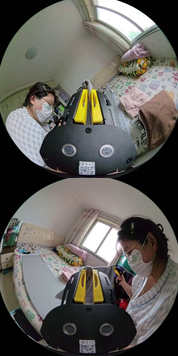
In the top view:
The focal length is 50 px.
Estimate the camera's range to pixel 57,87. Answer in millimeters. about 3255 millimeters
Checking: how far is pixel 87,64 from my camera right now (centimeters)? about 262 centimeters
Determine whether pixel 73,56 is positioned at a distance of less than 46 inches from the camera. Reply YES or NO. NO
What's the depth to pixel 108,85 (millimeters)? about 2116 millimeters
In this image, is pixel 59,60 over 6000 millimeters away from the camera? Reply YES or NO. NO
